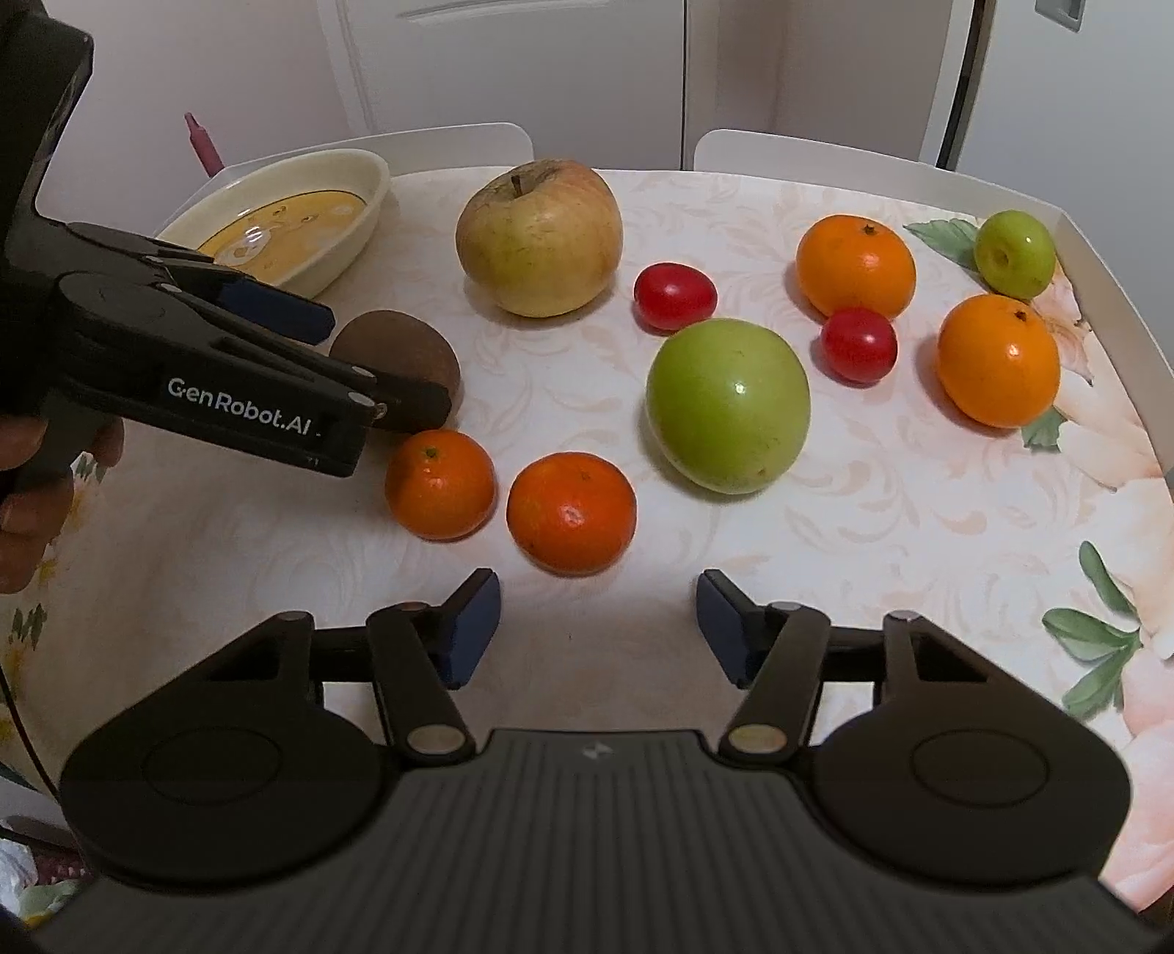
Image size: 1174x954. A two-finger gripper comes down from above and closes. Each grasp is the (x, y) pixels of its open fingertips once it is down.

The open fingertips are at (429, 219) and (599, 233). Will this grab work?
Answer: No

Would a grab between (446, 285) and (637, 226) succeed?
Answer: Yes

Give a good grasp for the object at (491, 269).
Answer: [[437, 262], [641, 233]]

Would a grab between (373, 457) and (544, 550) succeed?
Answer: No

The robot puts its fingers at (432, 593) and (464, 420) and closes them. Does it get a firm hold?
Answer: Yes

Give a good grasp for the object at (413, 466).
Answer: [[436, 603], [462, 414]]

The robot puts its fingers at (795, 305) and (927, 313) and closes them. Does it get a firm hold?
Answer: Yes

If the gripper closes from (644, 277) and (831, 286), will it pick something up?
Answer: No

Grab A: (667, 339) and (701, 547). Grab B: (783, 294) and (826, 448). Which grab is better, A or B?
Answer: A

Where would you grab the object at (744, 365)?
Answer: [[612, 404], [831, 454]]

